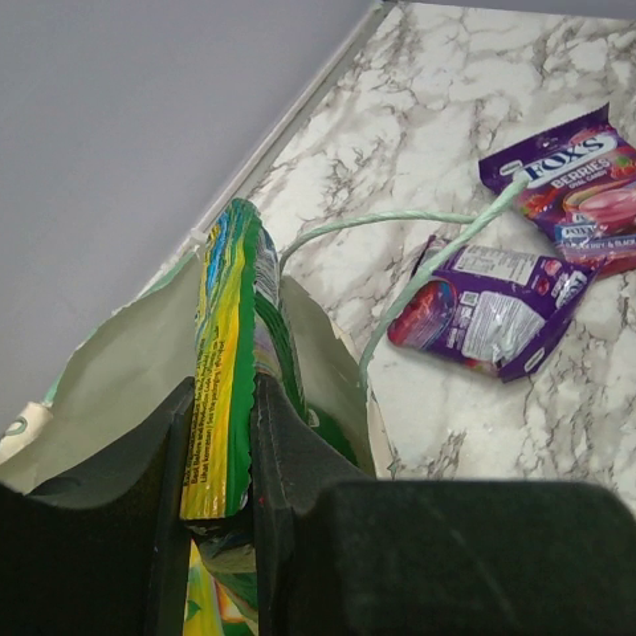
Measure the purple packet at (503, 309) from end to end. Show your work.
Real size: about 11.4 cm
Opposite edges: (427, 284), (565, 330)
Size in pixels = sqrt((565 - 427)^2 + (330 - 284)^2) = 145 px
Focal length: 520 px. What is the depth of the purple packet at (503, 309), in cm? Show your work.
Distance from the camera = focal length * real size / size in pixels = 520 * 11.4 / 145 = 40.9 cm
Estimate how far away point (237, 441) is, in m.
0.112
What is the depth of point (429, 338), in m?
0.438
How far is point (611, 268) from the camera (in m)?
0.445
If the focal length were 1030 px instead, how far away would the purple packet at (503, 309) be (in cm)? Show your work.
Distance from the camera = focal length * real size / size in pixels = 1030 * 11.4 / 145 = 81.0 cm
